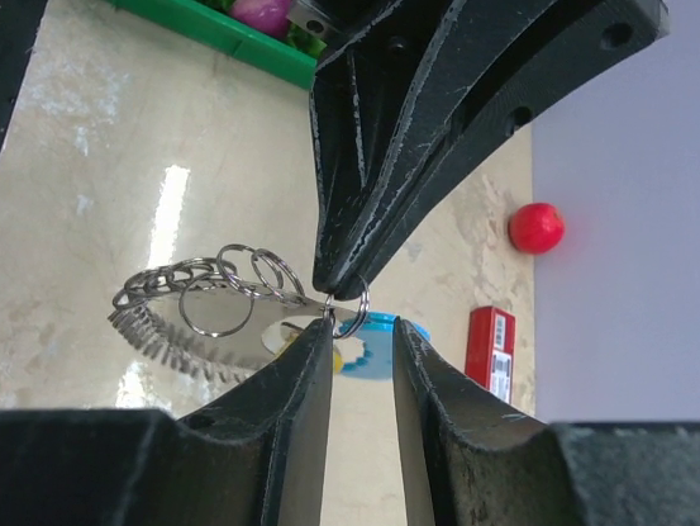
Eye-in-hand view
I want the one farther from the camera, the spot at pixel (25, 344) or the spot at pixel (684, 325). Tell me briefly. The spot at pixel (684, 325), it's more distant.
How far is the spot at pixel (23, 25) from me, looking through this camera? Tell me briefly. Its depth is about 46.1 cm.
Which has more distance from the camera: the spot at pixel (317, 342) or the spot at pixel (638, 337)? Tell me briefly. It would be the spot at pixel (638, 337).
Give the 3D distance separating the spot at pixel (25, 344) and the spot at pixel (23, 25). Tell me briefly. Estimated: 28.8 cm.
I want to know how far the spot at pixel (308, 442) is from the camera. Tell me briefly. The camera is 9.3 cm from the spot at pixel (308, 442).
